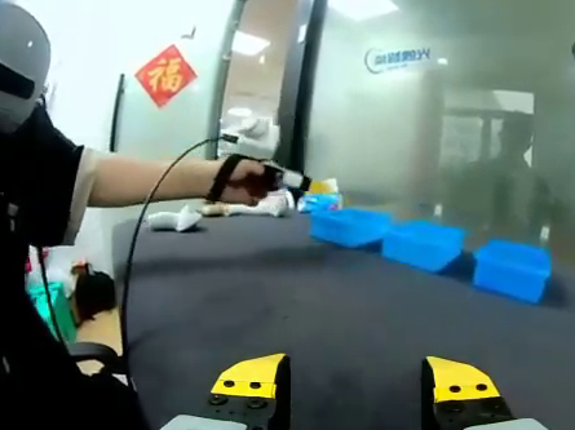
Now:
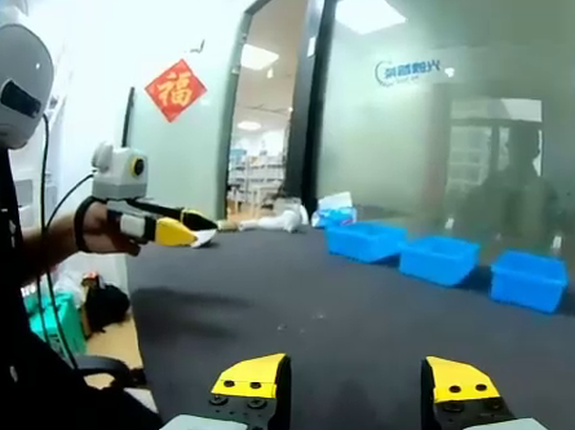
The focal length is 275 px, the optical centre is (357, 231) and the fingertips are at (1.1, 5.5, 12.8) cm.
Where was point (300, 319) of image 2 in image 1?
[284, 306]
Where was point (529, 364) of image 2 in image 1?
[512, 355]
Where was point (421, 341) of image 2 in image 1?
[410, 330]
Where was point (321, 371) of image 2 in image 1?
[313, 363]
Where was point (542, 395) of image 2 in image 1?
[531, 385]
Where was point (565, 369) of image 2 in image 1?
[549, 361]
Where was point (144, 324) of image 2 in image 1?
[128, 311]
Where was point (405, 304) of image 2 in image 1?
[388, 290]
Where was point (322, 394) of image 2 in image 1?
[315, 388]
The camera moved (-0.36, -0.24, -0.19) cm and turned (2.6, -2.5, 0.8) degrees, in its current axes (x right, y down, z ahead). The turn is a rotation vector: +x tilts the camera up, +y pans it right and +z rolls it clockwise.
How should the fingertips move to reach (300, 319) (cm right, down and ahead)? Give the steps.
Same point in image 1: (284, 306)
Lens distortion: small
Without the rotation = (284, 306) rotated by (-2.6, 2.5, -0.8) degrees = (297, 320)
Shift in x = 297 - 300 = -3 px, too small to triangulate
Depth ≈ 29.1 cm
Right of the camera ≈ -6.3 cm
Down from the camera ≈ 9.9 cm
Offset = (right, down, depth) - fingertips = (-6.3, 9.9, 29.1) - (1.1, 5.5, 12.8) = (-7.4, 4.4, 16.3) cm
Between the fingers? no
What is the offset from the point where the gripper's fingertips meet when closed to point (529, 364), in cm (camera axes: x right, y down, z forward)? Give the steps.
Same point in image 1: (512, 355)
Lens distortion: too large to triangulate
Depth ≈ 20.5 cm
Right of the camera ≈ 16.7 cm
Down from the camera ≈ 13.0 cm
Offset = (right, down, depth) - fingertips = (16.7, 13.0, 20.5) - (1.1, 5.5, 12.8) = (15.6, 7.5, 7.7) cm
Between the fingers? no
